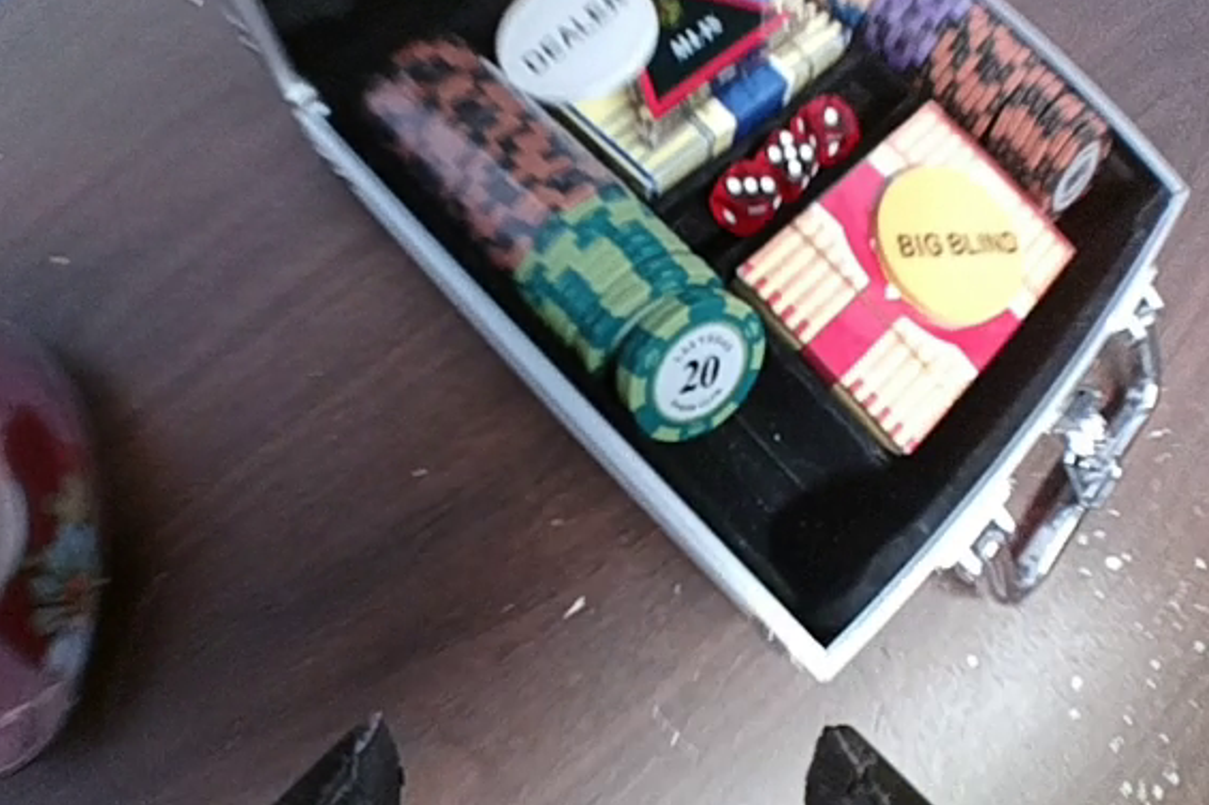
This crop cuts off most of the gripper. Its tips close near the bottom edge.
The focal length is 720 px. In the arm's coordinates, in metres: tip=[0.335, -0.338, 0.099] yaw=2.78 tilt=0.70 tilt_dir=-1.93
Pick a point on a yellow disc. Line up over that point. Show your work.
Yellow disc: pixel (949, 246)
Going straight down, the gripper lands at: (601, 686)
Error right in the image ≈ 0.095 m
Error up in the image ≈ 0.114 m
Image right, in the arm's axes = (cos(yaw), sin(yaw)) = (cos(2.78), sin(2.78)) = (-0.935, 0.354)
Image up, in the arm's axes = (-sin(yaw), cos(yaw)) = (-0.354, -0.935)
Move = error right × image right + error up × image up = 0.095 × (-0.935, 0.354) + 0.114 × (-0.354, -0.935) = (-0.129, -0.073) m
Target = tip + move = (0.335, -0.338) + (-0.129, -0.073) = (0.206, -0.411) m
Length of the move = √((-0.129)² + (-0.073)²) = 0.148 m
Lined up before the move (within 0.02 m)? 0.148 ≥ 0.02, so no
